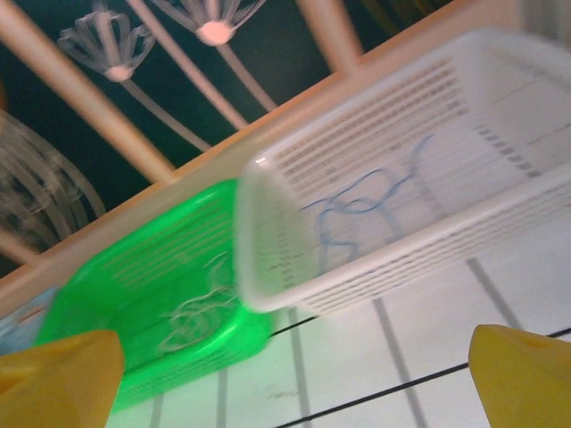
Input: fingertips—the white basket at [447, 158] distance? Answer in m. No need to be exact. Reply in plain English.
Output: About 0.41 meters from the white basket at [447, 158].
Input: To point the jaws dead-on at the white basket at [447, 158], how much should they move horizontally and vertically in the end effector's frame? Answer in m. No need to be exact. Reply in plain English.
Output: You'd move 0.20 meters to the right and 0.06 meters down.
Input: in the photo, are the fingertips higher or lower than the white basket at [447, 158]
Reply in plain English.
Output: The fingertips are lower in the photo.
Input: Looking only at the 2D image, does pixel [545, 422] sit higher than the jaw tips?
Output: No.
